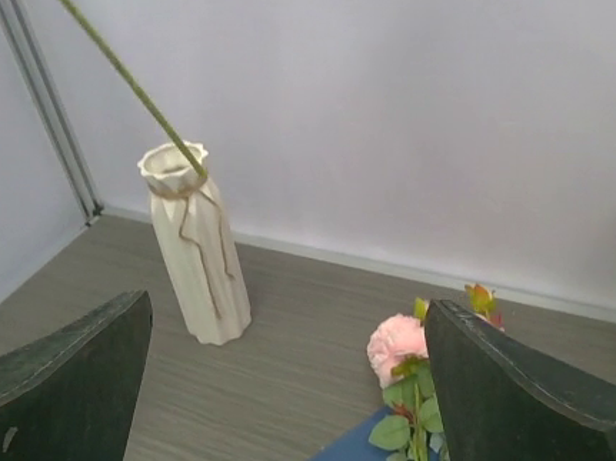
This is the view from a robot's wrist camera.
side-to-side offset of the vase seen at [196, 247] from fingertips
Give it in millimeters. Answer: To line the gripper up with the vase seen at [196, 247], it needs to move 101 mm left.
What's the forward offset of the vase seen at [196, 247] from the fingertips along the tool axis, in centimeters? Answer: The remaining forward travel before the fingers are even with the vase seen at [196, 247] is 29.0 cm.
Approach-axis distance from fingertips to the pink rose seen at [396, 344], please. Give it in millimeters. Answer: Along the gripper's pointing direction, the pink rose seen at [396, 344] lies ahead of the fingertips by 200 mm.
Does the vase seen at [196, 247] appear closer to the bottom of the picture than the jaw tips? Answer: No.
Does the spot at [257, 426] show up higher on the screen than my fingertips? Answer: No.
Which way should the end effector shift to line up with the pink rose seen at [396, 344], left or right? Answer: In this image, the pink rose seen at [396, 344] sits on the gripper's right.
